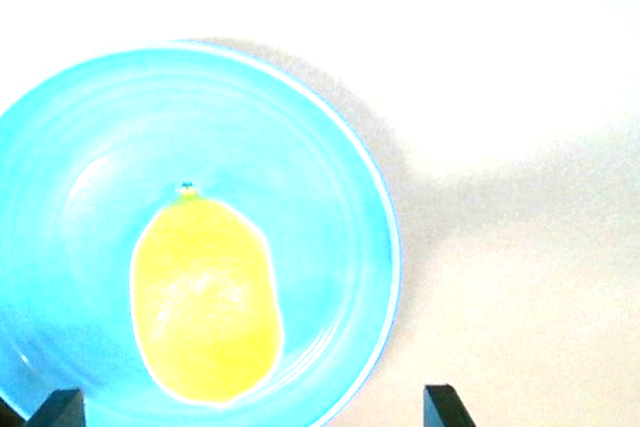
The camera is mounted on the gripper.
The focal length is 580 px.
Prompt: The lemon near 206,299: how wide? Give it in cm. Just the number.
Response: 5.5

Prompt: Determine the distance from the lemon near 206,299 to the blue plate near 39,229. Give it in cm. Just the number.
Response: 9.2

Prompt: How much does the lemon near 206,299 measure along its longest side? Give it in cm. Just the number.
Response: 8.8

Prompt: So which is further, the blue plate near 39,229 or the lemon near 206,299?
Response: blue plate

